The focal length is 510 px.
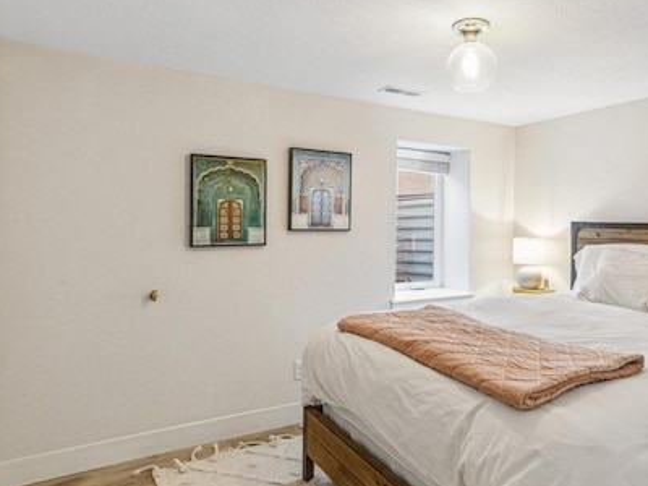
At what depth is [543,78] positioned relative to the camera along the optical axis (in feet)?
9.37

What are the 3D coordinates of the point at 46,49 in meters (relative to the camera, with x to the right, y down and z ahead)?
(-1.39, -1.00, 2.81)

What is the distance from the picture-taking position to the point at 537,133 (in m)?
4.02

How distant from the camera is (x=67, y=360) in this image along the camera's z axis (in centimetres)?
292

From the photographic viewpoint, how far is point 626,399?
1.39m

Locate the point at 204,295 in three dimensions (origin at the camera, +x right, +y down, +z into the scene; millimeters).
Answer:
(-688, 308, 3215)

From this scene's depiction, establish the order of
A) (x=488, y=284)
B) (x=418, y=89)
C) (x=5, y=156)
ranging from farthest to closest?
1. (x=488, y=284)
2. (x=418, y=89)
3. (x=5, y=156)

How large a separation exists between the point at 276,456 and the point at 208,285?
105 centimetres

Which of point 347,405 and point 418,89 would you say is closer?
point 347,405

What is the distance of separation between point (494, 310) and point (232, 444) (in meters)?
1.72

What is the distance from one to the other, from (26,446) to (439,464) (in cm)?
225

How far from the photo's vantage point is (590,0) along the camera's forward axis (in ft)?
6.07

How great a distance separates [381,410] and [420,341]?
29 cm

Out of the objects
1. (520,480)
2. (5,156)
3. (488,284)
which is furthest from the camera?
(488,284)

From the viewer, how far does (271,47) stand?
2623 mm

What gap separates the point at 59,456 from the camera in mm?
2901

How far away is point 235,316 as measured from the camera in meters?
3.30

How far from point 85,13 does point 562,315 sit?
2645 mm

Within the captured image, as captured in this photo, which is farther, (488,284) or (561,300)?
(488,284)

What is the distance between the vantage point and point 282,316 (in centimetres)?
343

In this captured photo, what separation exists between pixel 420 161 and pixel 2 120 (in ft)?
9.11

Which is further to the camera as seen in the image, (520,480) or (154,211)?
(154,211)

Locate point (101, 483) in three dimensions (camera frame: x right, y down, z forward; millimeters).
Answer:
(-1086, 1195, 2811)
